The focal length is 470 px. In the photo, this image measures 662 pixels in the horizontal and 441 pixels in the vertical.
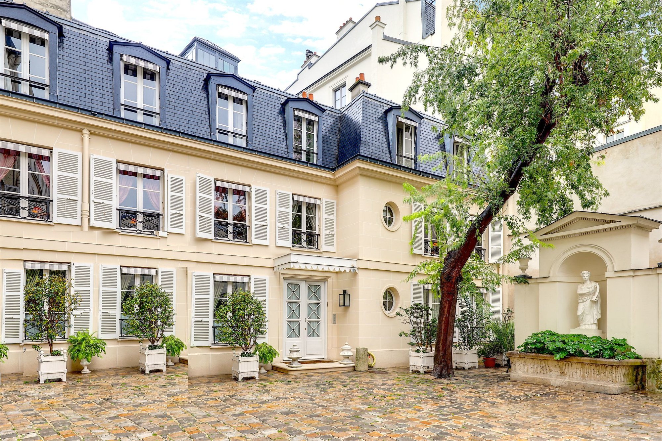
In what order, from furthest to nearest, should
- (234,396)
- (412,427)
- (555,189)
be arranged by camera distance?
(555,189) > (234,396) > (412,427)

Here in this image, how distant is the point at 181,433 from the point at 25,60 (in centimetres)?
747

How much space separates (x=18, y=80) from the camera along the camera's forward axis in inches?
333

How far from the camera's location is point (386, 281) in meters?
12.7

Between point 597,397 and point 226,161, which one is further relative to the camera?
point 226,161

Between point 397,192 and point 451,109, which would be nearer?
point 451,109

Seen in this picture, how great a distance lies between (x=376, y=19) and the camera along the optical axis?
57.2 ft

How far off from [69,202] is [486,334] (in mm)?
11786

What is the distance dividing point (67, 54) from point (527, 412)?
1036 centimetres

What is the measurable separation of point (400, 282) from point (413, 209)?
2101mm

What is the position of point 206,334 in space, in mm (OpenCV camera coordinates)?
(-1022, 942, 3879)

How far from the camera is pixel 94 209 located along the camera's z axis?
2818mm

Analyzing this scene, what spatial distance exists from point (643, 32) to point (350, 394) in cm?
837

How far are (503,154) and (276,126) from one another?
6.00 metres

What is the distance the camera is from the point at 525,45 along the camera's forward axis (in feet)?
27.1

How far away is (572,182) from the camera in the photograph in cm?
1030

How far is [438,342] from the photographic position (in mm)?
10469

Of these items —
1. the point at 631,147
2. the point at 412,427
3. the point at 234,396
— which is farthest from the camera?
the point at 631,147

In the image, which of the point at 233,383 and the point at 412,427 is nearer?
the point at 412,427

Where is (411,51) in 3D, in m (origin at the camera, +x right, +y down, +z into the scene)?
(1.81, -3.80, 10.58)

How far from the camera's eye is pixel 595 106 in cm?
898

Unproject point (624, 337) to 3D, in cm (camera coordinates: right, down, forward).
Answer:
(557, 222, 895)

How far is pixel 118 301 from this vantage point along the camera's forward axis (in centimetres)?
316
